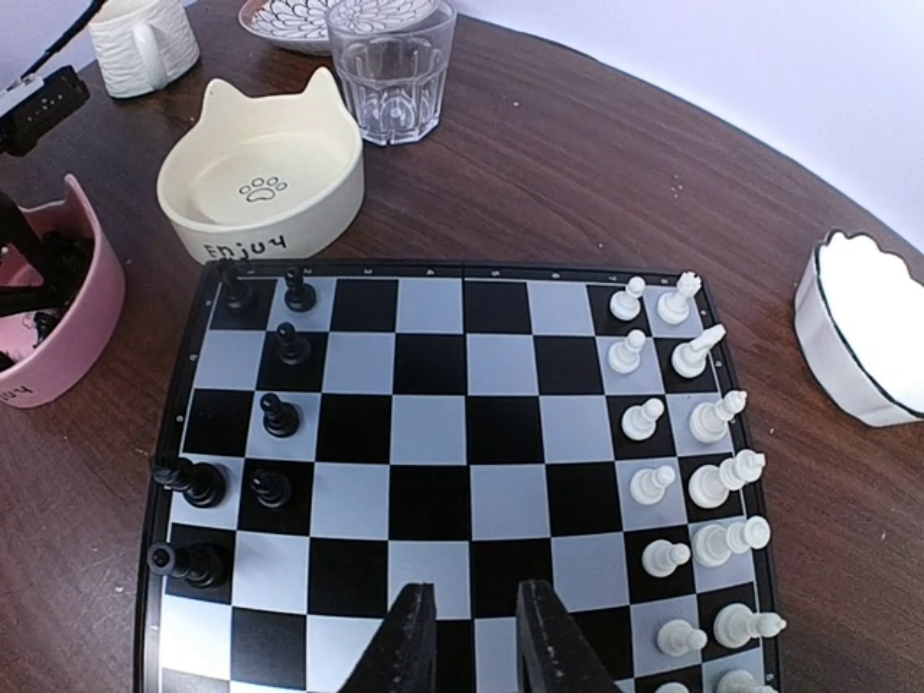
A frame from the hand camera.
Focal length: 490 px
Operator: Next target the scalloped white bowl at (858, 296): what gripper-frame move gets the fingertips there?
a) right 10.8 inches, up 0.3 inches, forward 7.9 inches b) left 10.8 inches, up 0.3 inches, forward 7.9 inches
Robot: a
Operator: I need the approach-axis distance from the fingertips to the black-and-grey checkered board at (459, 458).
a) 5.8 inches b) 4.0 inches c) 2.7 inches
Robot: b
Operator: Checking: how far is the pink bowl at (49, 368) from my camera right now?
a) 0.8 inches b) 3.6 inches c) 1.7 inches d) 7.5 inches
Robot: d
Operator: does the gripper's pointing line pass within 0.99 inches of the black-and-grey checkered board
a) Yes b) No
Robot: b
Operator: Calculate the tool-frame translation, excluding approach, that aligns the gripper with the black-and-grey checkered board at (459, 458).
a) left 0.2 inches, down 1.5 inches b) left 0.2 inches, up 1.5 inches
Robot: a
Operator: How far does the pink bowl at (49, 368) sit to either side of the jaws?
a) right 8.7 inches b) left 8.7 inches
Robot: b
